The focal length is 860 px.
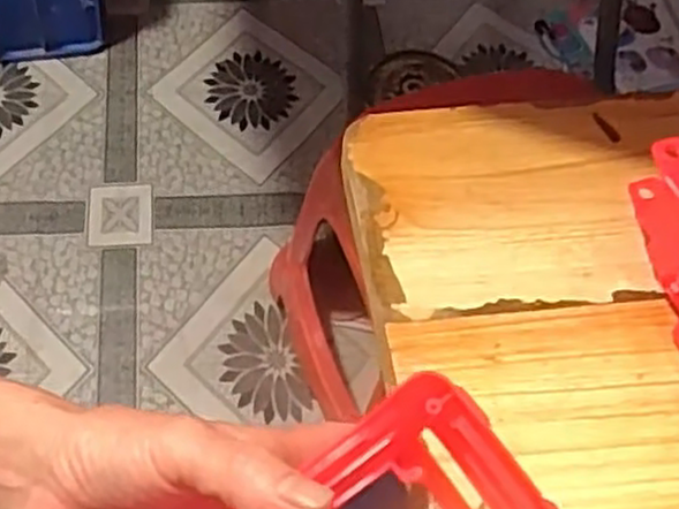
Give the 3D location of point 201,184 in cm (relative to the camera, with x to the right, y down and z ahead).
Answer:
(-18.3, -9.2, 110.8)

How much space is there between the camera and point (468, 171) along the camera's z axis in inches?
19.26

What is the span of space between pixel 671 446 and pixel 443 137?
0.628 ft

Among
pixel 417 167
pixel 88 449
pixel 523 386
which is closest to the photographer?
pixel 88 449

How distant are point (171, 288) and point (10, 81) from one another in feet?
1.31

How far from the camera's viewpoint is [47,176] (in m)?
1.08

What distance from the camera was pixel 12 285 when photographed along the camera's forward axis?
3.307 feet

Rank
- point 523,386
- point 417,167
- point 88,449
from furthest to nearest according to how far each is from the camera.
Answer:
point 417,167 > point 523,386 > point 88,449

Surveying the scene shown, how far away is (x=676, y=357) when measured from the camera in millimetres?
445

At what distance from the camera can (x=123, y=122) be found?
3.752ft

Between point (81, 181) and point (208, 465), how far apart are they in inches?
33.87

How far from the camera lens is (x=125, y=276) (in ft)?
3.36

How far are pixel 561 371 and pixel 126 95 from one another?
2.886 ft

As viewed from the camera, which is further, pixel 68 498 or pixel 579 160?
pixel 579 160

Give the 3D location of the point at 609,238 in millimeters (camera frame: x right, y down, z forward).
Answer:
(140, -11, 476)

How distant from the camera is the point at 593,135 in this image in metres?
0.51

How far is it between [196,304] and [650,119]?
24.35 inches

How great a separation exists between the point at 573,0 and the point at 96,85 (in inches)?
29.69

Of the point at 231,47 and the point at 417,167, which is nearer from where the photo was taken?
the point at 417,167

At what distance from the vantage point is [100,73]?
1.18 metres

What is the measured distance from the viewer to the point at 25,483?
1.032 ft

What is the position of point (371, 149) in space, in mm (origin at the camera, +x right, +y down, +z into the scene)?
(17, -62, 496)

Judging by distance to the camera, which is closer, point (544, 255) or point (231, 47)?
point (544, 255)
